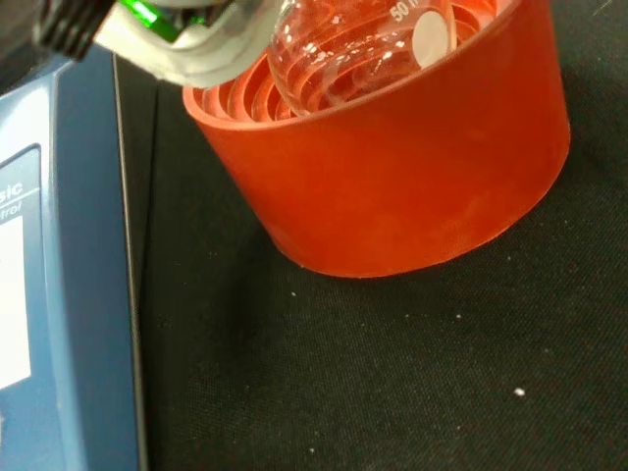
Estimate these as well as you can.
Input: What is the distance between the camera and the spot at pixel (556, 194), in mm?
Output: 148 millimeters
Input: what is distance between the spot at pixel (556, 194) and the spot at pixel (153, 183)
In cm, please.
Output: 14.9 centimeters
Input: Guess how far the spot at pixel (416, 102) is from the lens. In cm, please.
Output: 12.0 centimeters
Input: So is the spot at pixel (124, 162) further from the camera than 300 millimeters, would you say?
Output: no
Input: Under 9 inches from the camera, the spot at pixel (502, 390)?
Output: yes
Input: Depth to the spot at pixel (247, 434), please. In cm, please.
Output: 13.3 centimeters
